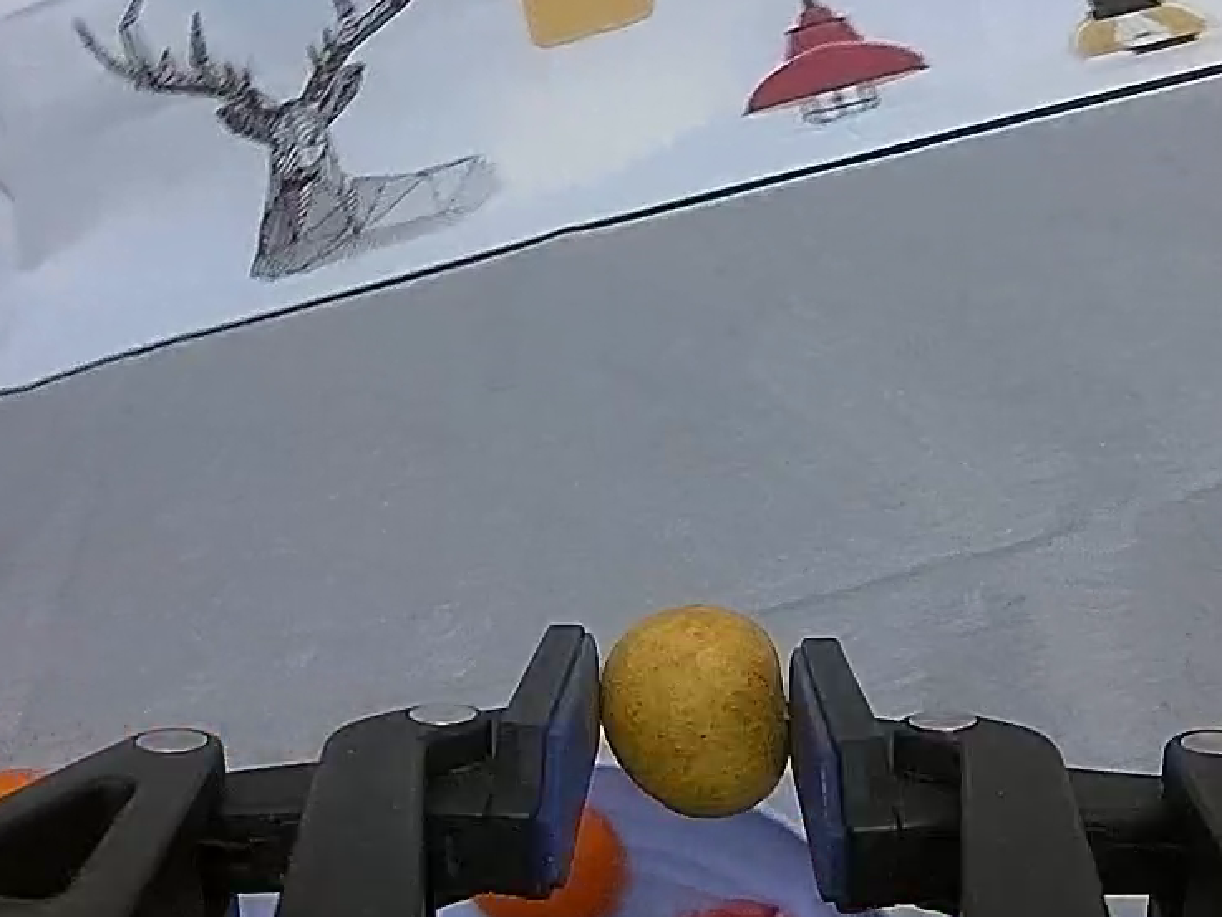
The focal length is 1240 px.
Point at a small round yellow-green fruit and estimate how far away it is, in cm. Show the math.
Pixel: (693, 708)
Opposite edges: (693, 606), (693, 816)
Span in the image = 816 - 606 = 210 px
True span: about 2.4 cm
Depth = focal length * true span / span in the image = 1240 * 2.4 / 210 = 14.2 cm
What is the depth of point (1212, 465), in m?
0.331
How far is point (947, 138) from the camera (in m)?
0.489
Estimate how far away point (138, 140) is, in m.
0.588
